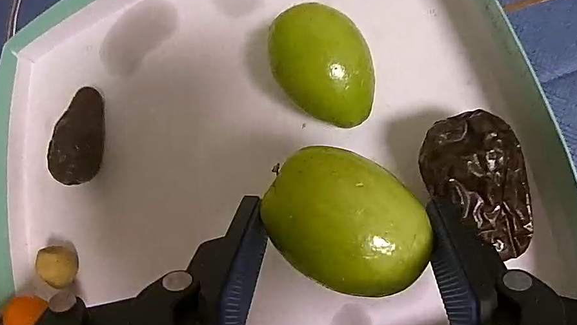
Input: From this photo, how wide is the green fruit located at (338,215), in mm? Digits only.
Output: 47
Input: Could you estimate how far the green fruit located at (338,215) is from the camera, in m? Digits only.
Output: 0.10
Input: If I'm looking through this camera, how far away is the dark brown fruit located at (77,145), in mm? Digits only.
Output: 160
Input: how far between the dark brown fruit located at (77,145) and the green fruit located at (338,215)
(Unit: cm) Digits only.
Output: 14
